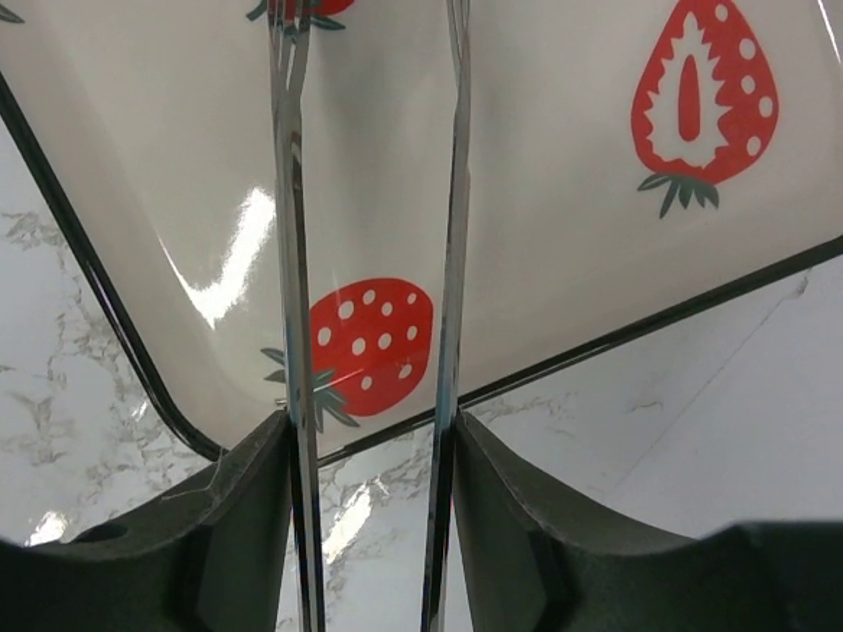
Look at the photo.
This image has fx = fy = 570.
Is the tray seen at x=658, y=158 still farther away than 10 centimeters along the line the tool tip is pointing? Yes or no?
No.
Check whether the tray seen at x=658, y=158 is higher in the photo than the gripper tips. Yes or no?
Yes.
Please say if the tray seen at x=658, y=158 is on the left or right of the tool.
right
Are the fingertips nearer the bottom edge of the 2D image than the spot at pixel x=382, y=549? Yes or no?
No.
